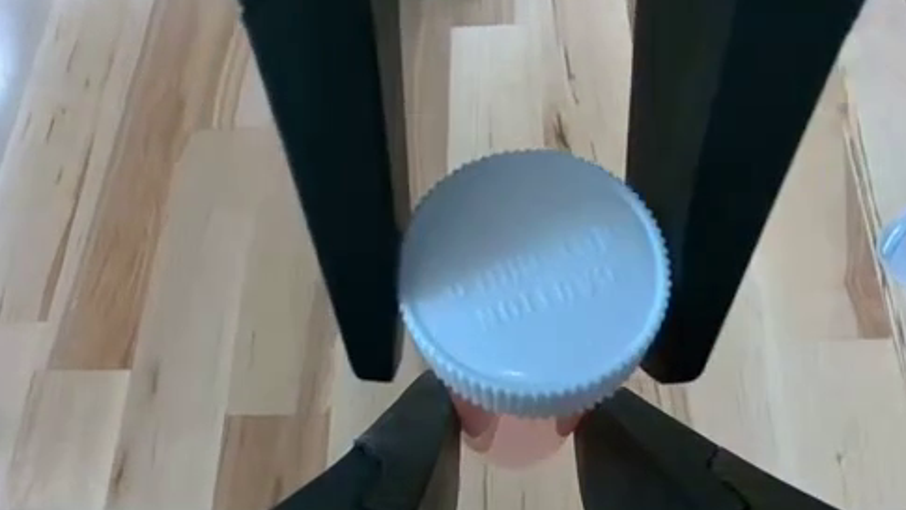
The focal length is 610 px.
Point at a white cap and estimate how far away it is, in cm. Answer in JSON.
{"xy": [535, 273], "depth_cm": 6.3}
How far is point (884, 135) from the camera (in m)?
0.272
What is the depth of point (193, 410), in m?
0.253
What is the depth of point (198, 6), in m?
0.332
